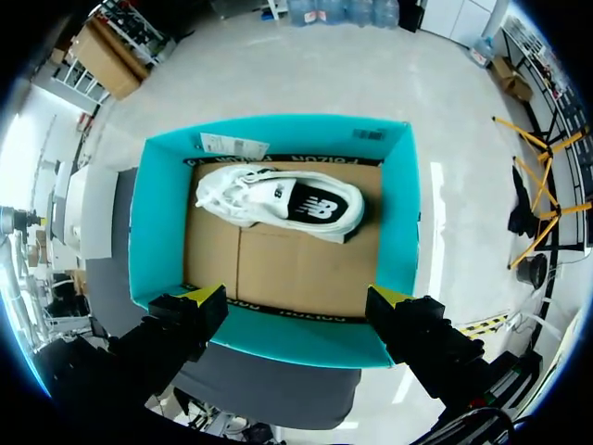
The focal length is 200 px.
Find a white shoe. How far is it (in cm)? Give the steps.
Location: (278, 201)
Opposite edges: (276, 226), (285, 171)
Size in the image = sqrt((285 - 276)^2 + (226 - 171)^2) = 56 px
True size: about 7.5 cm
Distance from the camera = focal length * true size / size in the image = 200 * 7.5 / 56 = 26.8 cm
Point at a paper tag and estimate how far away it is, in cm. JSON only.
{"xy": [232, 145], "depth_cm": 28.5}
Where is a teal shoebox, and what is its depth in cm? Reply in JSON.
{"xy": [149, 232], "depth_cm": 27.6}
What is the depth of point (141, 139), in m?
1.497
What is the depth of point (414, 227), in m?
0.175
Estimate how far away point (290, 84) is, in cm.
123.8
